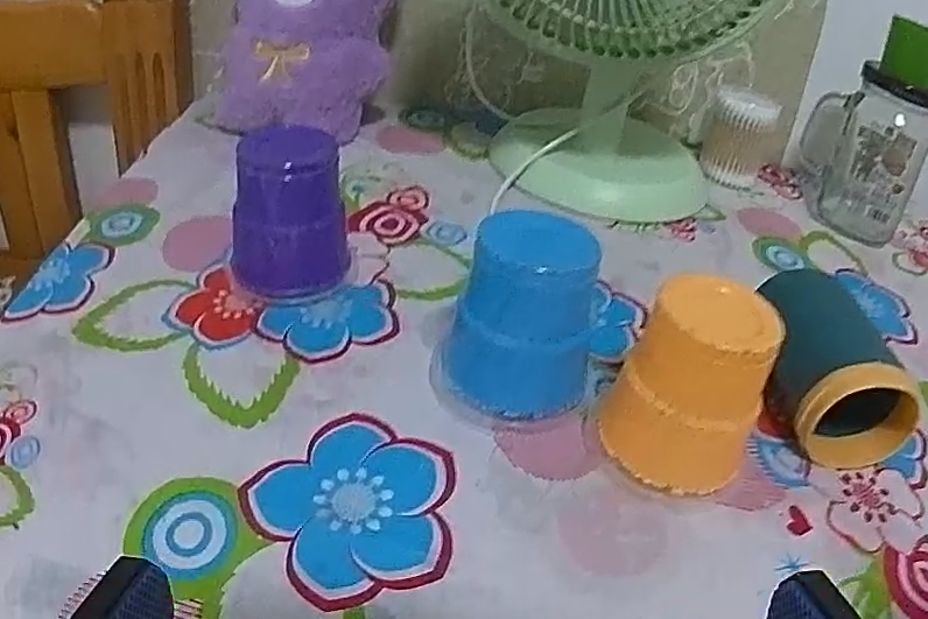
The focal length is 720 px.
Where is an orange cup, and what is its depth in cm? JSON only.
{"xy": [691, 386], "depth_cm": 26.7}
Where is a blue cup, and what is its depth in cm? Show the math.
Location: (525, 316)
Opposite edges: (503, 420), (550, 212)
Apparent size = √((550 − 503)² + (420 − 212)²) = 213 px
True size ≈ 9.3 cm
Depth = focal length × true size ÷ apparent size = 720 × 9.3 ÷ 213 = 31.4 cm
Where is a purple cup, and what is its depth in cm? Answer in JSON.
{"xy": [289, 211], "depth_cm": 34.6}
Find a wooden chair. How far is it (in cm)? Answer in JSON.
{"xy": [39, 71], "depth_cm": 54.1}
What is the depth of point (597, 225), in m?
0.481
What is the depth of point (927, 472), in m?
0.325
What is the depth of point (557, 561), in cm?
27.0
